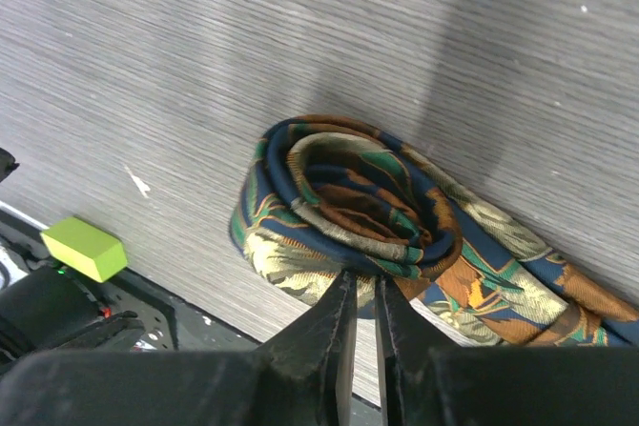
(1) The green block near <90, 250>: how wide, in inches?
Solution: That'd be about 1.3 in.
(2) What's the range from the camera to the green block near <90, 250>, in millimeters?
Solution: Its depth is about 289 mm.
